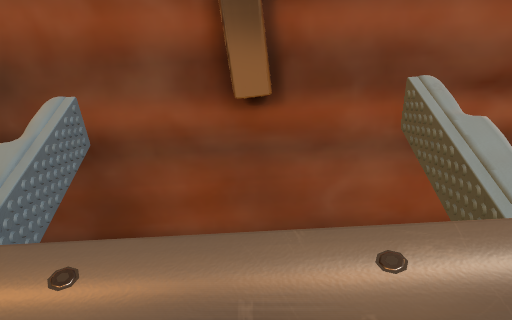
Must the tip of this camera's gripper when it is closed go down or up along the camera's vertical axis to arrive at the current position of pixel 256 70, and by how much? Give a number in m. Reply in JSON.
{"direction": "up", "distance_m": 0.023}

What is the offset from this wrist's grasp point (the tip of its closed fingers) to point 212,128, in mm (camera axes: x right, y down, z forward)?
(-17, 1, 73)

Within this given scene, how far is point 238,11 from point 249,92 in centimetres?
3.7

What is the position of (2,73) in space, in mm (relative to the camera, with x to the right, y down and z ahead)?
(-118, -40, 217)

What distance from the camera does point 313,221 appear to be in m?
0.271

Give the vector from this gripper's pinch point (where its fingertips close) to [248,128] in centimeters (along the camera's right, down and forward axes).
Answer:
(0.1, 0.1, 7.3)

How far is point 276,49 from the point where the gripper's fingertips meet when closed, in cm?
6.2

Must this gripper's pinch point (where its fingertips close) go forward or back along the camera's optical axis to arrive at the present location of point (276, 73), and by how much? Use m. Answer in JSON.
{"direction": "forward", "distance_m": 0.057}

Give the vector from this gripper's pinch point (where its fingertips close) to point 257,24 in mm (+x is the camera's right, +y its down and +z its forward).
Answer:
(5, -41, 35)

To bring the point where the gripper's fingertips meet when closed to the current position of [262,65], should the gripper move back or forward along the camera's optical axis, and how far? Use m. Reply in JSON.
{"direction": "forward", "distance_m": 0.046}

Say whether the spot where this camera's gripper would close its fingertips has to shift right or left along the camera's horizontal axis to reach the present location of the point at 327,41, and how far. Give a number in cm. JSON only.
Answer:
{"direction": "right", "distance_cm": 3.7}

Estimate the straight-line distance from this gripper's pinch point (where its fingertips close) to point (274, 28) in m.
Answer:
0.062

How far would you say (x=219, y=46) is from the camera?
0.212m

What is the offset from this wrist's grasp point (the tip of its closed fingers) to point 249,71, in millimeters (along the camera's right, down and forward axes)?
(2, -23, 47)

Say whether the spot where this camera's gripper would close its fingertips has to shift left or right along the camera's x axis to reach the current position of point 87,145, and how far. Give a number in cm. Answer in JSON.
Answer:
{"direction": "left", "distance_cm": 5.5}

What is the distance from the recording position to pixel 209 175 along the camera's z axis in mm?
252

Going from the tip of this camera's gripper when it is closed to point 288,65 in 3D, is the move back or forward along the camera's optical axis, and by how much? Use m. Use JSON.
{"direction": "forward", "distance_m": 0.055}

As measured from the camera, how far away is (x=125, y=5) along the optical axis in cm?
20.1
